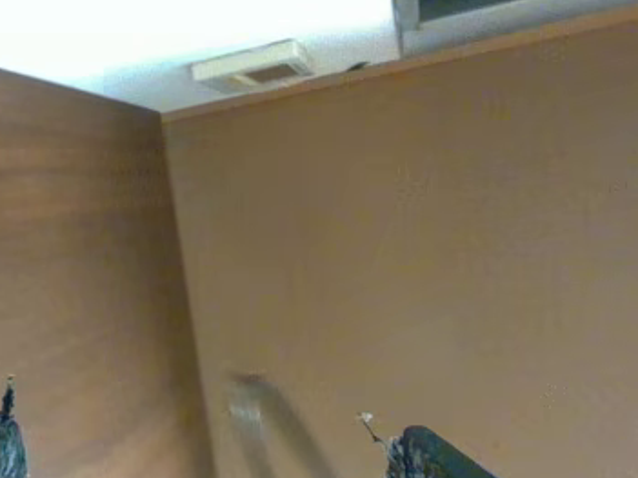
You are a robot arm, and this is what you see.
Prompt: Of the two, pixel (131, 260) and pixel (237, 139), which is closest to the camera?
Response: Pixel (131, 260).

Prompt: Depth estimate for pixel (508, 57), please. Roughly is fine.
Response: 84 cm.

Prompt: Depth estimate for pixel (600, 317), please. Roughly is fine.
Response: 83 cm.

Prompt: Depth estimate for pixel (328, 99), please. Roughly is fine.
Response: 89 cm.

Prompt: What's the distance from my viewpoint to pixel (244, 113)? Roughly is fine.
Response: 91 cm.

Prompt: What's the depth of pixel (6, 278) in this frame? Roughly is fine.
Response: 50 cm.

